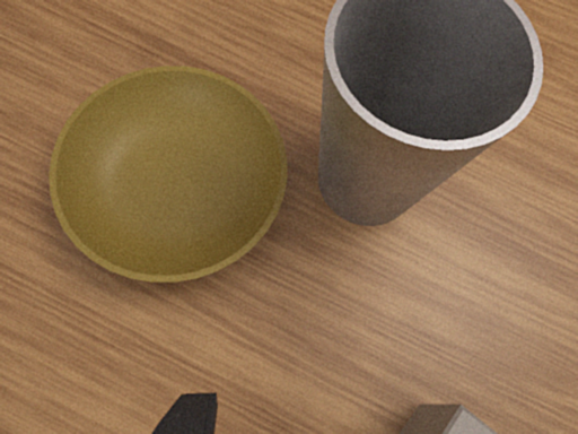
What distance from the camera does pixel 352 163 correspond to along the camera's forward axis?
208 mm

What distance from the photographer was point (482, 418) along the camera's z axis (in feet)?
0.832

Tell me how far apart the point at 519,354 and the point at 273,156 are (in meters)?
0.152

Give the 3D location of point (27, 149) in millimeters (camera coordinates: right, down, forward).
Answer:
(-134, -34, 281)

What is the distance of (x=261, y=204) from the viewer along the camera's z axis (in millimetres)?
265

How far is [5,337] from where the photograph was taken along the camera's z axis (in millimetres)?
251

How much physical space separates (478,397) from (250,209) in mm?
139

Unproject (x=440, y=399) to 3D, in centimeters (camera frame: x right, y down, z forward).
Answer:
(7.0, 8.5, 25.5)

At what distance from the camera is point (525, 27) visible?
0.614 feet

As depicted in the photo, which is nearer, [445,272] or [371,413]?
[371,413]

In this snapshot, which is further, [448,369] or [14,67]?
[14,67]

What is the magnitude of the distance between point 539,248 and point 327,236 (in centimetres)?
10.9

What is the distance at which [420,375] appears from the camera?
25.8 centimetres

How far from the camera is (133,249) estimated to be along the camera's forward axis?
0.259m

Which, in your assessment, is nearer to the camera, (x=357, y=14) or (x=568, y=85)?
(x=357, y=14)

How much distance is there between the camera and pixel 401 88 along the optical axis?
253 mm

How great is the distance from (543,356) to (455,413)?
8.9 centimetres
